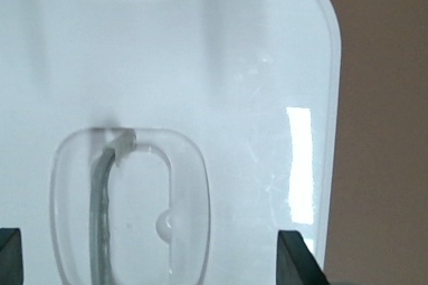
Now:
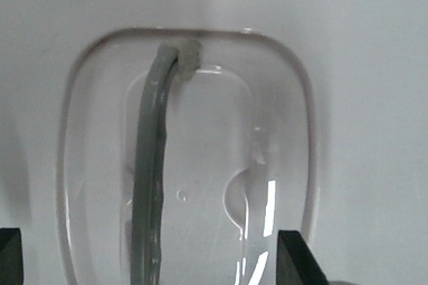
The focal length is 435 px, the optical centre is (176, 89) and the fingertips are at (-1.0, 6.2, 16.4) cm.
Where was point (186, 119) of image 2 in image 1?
[127, 180]
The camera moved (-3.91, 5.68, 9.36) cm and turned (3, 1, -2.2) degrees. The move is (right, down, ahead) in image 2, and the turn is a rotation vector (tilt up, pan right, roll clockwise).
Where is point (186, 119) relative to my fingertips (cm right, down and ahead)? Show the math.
Match in image 1: (127, 180)
Lens distortion: small
Without the rotation = (127, 180) rotated by (-3, -1, 2.2) degrees = (115, 202)
Shift in y = 202 − 119 = 83 px
Pixels from centre = 202 − 89 = 113 px
Depth = (focal length × move down − pixels from centre × move ahead) ÷ shift = (435 × 5.68 − 113 × 9.36) ÷ 83 = (2470.8 − 1057.68) ÷ 83 = 1413.12 ÷ 83 = 17.0 cm
Right of the camera = (x − centre x) × depth ÷ focal length = (186 − 176) × 17.0 ÷ 435 = 0.4 cm
Down from the camera = (y − centre y) × depth ÷ focal length = (119 − 89) × 17.0 ÷ 435 = 1.2 cm
Offset = (right, down, depth) − fingertips = (0.4, 1.2, 17.0) − (-1.0, 6.2, 16.4) = (1.4, -5.0, 0.6) cm
Would closing now pinch that exact spot? no
